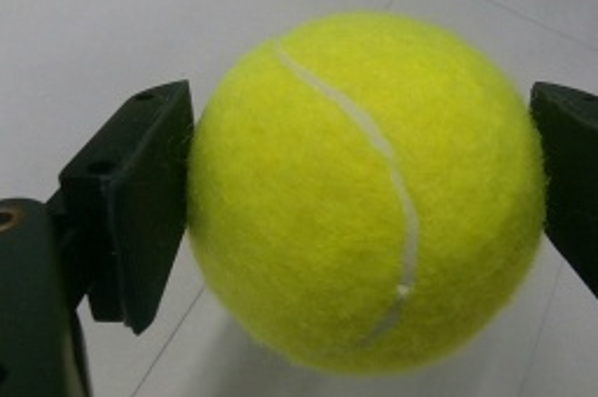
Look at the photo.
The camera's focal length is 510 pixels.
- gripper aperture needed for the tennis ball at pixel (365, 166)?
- I'd put it at 6.7 cm.
